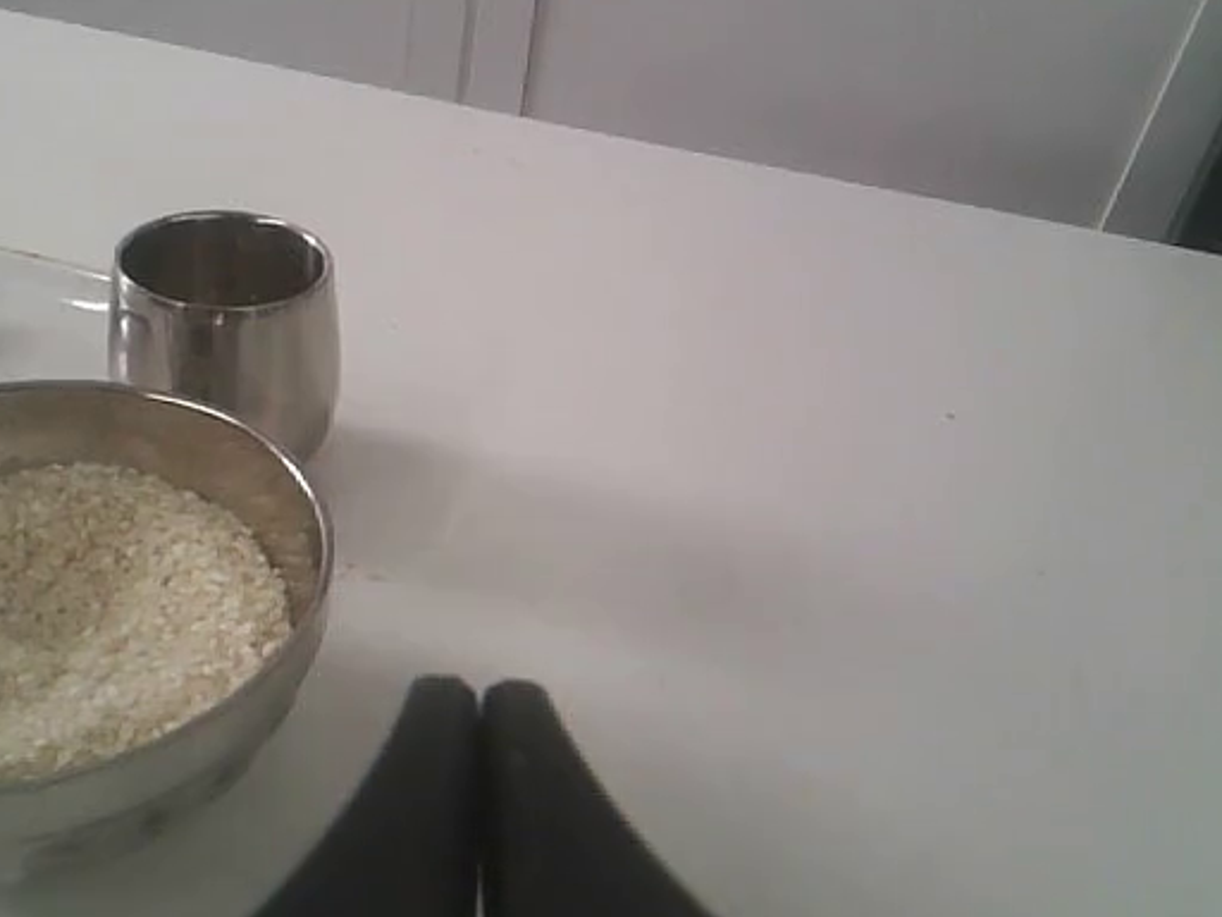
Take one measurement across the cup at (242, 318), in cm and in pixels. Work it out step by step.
True size ≈ 8.1 cm
Endpoints: (115, 262), (340, 361)
Size in pixels = √((340 - 115)² + (361 - 262)²) = 246 px
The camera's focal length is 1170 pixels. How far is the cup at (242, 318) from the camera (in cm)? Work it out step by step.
Depth = focal length · true size / size in pixels = 1170 · 8.1 / 246 = 38.5 cm
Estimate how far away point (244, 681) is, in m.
0.26
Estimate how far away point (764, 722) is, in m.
0.36
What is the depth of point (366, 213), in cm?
62.3
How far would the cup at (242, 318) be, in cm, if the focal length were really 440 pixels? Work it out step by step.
Depth = focal length · true size / size in pixels = 440 · 8.1 / 246 = 14.5 cm
